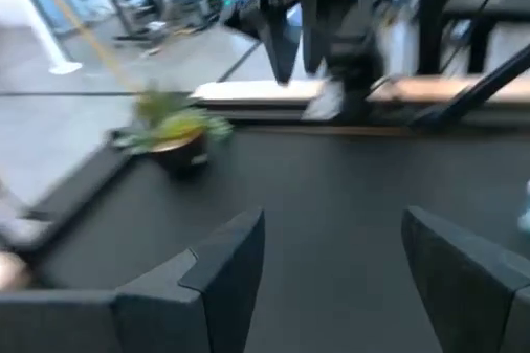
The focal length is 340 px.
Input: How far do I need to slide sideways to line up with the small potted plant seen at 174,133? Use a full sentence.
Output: Laterally, the small potted plant seen at 174,133 lies away from the gripper tips by 19.8 cm left.
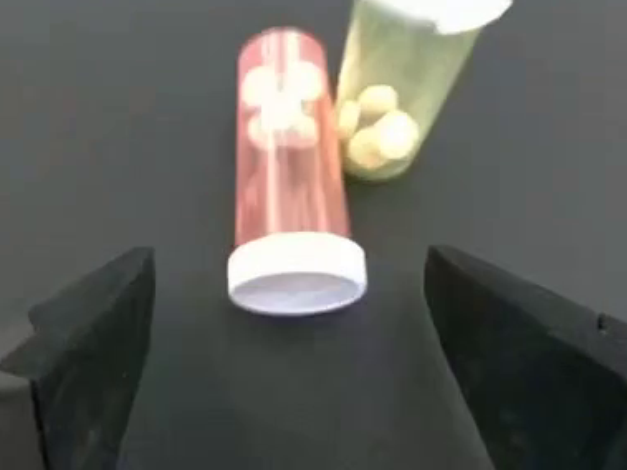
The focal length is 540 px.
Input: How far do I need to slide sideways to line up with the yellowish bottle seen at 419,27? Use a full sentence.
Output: Laterally, the yellowish bottle seen at 419,27 lies away from the gripper tips by 1.8 cm right.
